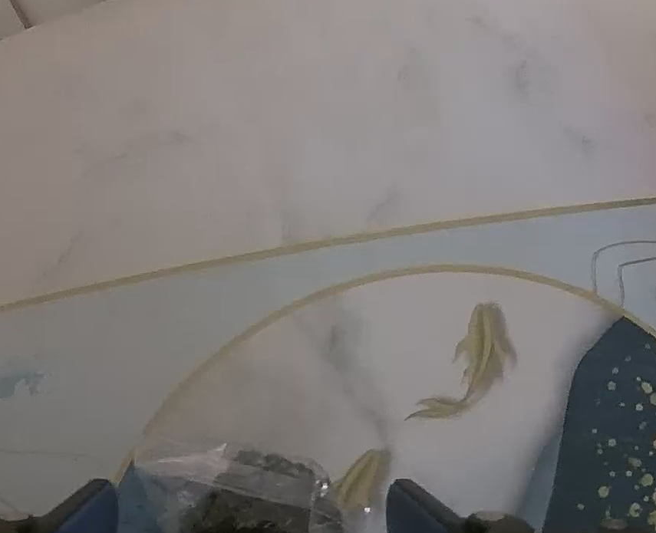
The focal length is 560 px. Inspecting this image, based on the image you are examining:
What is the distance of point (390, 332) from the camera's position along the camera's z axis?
208 mm

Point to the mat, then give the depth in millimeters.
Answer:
(653, 446), 169 millimeters

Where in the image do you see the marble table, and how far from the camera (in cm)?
[269, 101], 29.7 cm

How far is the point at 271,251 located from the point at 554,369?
12.1 centimetres

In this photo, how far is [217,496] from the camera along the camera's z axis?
14.1 centimetres

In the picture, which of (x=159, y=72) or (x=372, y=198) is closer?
(x=372, y=198)

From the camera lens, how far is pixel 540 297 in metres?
0.208

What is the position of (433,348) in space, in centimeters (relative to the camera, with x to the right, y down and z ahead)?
(3.8, 2.9, 20.1)

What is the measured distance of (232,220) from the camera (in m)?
0.249

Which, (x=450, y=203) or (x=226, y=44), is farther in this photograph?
(x=226, y=44)

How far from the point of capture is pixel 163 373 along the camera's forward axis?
0.208 m

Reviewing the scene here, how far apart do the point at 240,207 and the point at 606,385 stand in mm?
168

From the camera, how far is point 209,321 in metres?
0.220

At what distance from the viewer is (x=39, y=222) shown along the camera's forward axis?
27.1 cm

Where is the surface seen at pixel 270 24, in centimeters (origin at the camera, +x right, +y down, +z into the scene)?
(-3.3, -15.8, 34.8)

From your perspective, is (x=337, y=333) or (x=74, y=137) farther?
(x=74, y=137)

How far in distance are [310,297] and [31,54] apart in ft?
1.108

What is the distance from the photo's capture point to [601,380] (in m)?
0.186

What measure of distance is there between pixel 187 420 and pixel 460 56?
0.790 ft
